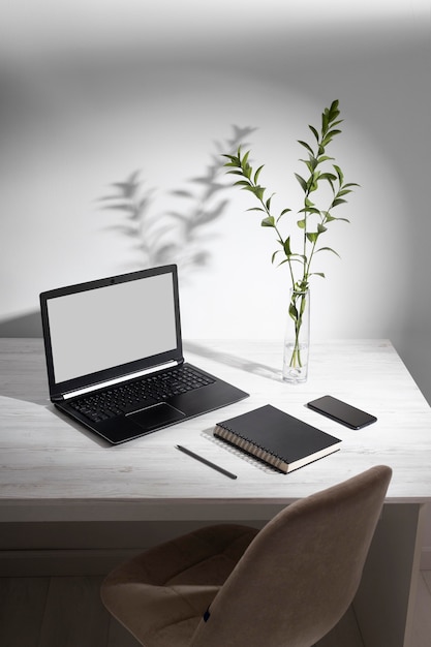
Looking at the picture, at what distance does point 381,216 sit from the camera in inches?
82.4

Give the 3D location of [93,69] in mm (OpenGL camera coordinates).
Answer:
(-298, 620, -1941)

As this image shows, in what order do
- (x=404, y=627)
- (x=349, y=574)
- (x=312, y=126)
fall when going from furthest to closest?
(x=312, y=126)
(x=404, y=627)
(x=349, y=574)

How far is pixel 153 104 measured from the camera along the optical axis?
1975 mm

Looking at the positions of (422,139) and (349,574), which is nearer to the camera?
(349,574)

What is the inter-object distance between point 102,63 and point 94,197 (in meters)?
0.33

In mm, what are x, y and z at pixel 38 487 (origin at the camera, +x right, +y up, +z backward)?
(-322, -299, -1449)

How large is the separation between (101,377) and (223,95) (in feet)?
2.49

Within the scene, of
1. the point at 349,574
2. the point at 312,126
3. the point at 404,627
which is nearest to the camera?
the point at 349,574

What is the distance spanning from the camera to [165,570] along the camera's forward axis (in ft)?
5.46

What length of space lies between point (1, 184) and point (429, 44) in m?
1.12

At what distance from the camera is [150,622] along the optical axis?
58.7 inches

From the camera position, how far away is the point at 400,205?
208cm

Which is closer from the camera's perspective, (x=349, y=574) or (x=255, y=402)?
(x=349, y=574)

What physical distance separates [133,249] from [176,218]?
0.14 meters

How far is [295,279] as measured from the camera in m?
2.15

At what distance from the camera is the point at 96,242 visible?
2084 mm

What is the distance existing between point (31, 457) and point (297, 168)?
1.00 metres

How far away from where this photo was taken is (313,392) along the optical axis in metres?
1.86

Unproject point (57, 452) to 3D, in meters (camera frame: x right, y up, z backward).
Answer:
(-0.31, -0.25, -1.57)

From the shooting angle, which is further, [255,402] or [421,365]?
[421,365]

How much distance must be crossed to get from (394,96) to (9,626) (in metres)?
1.69

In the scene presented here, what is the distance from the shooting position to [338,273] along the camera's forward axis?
2.15 meters
